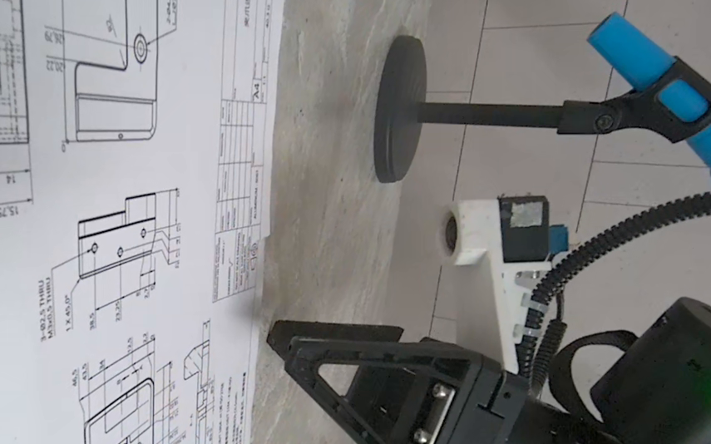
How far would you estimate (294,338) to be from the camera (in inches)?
10.23

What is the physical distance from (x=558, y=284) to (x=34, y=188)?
25.8 cm

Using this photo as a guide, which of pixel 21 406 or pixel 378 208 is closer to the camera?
pixel 21 406

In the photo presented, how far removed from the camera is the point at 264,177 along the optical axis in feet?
0.932

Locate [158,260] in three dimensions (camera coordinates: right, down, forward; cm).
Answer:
(-7.4, 1.3, 19.8)

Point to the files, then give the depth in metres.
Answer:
[89,165], 0.156 metres

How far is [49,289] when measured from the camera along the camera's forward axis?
14.4 centimetres

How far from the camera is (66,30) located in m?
0.143

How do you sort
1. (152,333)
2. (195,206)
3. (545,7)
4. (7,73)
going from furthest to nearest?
(545,7) > (195,206) > (152,333) > (7,73)

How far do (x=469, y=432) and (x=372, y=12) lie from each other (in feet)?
0.957

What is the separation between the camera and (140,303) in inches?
7.46

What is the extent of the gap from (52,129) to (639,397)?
0.279 meters

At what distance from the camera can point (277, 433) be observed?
0.352m

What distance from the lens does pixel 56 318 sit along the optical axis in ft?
0.483

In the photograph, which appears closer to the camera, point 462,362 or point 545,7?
point 462,362

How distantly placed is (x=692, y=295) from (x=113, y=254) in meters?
0.622

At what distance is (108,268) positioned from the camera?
0.555ft

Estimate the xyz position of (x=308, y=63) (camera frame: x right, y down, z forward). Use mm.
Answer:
(-30, -80, 326)
